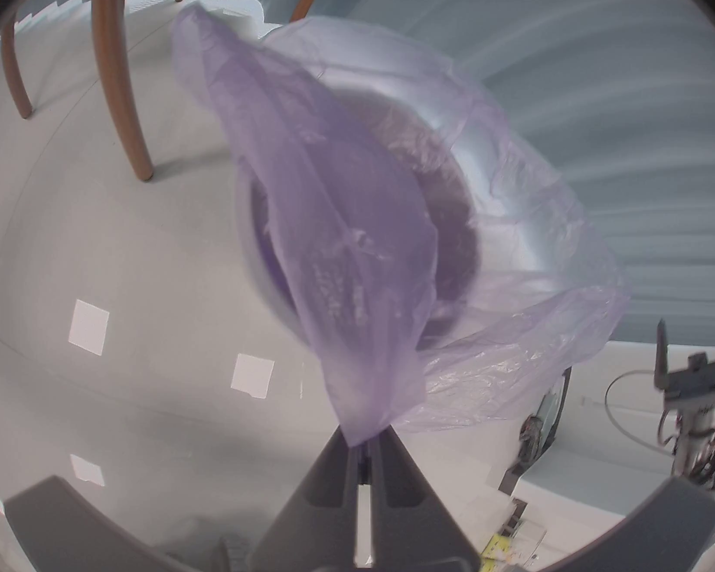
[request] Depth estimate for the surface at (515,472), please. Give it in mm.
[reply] About 862 millimeters.
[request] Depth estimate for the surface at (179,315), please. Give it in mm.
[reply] About 261 millimeters.
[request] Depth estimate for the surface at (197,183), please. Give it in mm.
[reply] About 278 millimeters.
